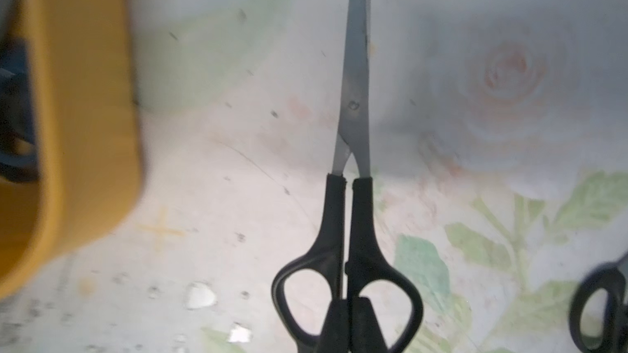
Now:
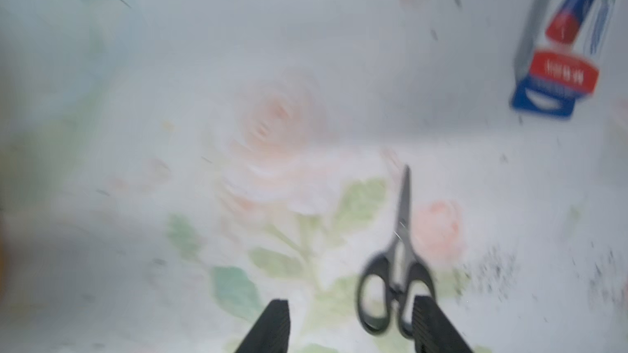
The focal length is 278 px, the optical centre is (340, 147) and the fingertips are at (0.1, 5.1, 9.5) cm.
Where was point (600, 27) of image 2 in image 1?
out of view
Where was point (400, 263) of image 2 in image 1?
out of view
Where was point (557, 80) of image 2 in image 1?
out of view
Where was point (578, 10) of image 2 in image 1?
out of view
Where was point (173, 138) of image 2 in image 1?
[374, 67]
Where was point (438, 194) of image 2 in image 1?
out of view
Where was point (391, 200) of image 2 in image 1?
out of view
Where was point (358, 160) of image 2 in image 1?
[606, 145]
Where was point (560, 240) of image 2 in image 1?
out of view
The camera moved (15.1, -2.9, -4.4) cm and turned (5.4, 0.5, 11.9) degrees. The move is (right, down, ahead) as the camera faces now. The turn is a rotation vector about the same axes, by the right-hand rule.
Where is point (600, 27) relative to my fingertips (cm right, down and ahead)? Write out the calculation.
Same point in image 1: out of view, so can't triangulate
Depth by eye ≈ 20.6 cm
Right of the camera ≈ 19.3 cm
Down from the camera ≈ -8.4 cm
Offset = (right, down, depth) − fingertips = (19.3, -8.4, 20.6) − (0.1, 5.1, 9.5) = (19.2, -13.5, 11.1) cm
If I closed now, would that point be between the fingertips? no
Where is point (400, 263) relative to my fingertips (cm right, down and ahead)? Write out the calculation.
Same point in image 1: out of view, so can't triangulate
Depth by eye ≈ 21.4 cm
Right of the camera ≈ 4.6 cm
Down from the camera ≈ 8.4 cm
Offset = (right, down, depth) − fingertips = (4.6, 8.4, 21.4) − (0.1, 5.1, 9.5) = (4.5, 3.3, 11.9) cm
If I closed now, would that point be between the fingertips? no
